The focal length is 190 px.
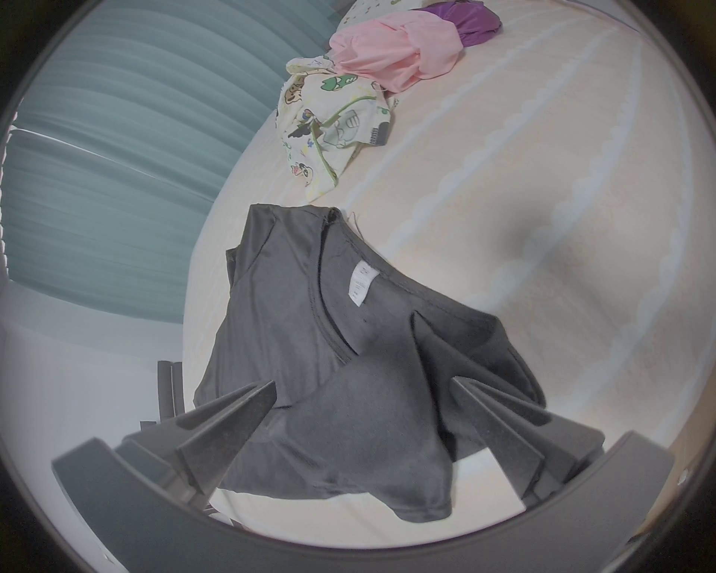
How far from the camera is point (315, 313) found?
0.171 metres

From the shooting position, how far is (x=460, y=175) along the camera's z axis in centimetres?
12.5

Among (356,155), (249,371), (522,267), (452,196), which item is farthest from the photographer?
(249,371)

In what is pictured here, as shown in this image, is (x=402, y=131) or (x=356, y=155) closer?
(x=402, y=131)

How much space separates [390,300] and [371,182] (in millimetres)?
121

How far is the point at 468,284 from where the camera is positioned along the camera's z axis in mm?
110

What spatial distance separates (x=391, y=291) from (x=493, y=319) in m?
0.068

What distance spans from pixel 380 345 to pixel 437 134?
0.191 meters

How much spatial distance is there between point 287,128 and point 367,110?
180 millimetres

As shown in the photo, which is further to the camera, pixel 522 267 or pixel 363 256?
pixel 363 256

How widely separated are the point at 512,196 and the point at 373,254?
4.30 inches

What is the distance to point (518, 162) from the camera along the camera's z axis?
98 millimetres

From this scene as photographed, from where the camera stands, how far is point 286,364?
18.7 cm

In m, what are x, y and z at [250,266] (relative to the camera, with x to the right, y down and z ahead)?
(-0.168, -0.031, 0.278)

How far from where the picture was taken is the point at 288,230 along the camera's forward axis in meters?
0.224

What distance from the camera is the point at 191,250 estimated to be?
4.725 feet

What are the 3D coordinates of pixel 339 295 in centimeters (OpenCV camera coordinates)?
(-1.5, 0.8, 16.6)

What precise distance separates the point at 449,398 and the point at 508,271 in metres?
0.080

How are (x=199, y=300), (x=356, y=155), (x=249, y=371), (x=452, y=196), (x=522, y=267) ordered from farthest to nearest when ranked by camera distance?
1. (x=199, y=300)
2. (x=249, y=371)
3. (x=356, y=155)
4. (x=452, y=196)
5. (x=522, y=267)

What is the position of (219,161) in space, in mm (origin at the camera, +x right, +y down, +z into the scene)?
(-985, -885, 1043)

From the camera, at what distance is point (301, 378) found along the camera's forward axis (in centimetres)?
16.9

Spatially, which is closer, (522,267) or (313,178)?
(522,267)

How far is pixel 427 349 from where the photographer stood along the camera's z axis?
106mm
